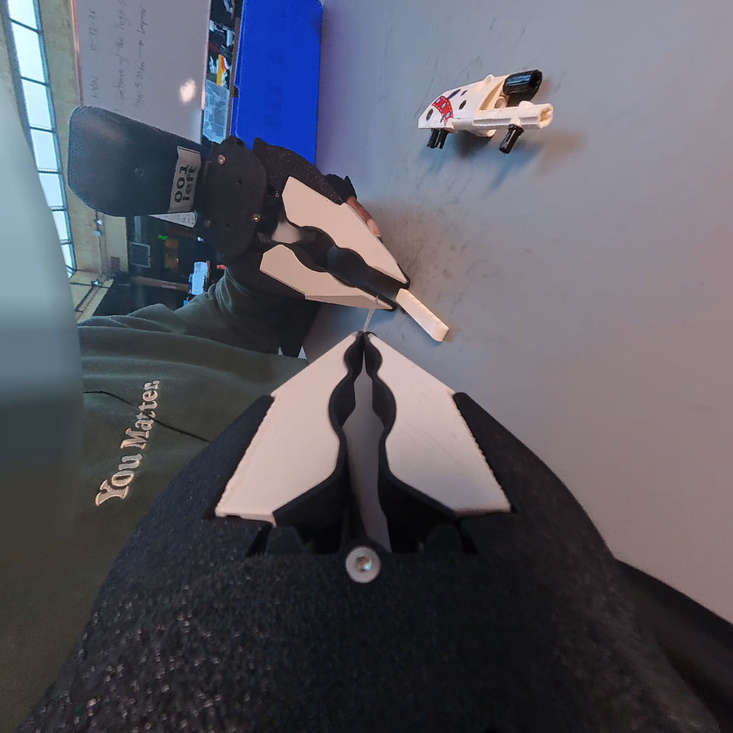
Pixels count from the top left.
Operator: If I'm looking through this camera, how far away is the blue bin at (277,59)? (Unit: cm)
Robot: 40.3
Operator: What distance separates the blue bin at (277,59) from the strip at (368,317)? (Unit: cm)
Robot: 40.9
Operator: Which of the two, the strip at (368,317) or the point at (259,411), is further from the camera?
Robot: strip at (368,317)
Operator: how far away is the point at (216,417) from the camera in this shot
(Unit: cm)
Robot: 28.8
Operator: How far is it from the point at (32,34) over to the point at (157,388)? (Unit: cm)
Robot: 824.2
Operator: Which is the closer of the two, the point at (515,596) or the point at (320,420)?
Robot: point at (515,596)
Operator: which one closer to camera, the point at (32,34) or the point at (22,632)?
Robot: point at (22,632)
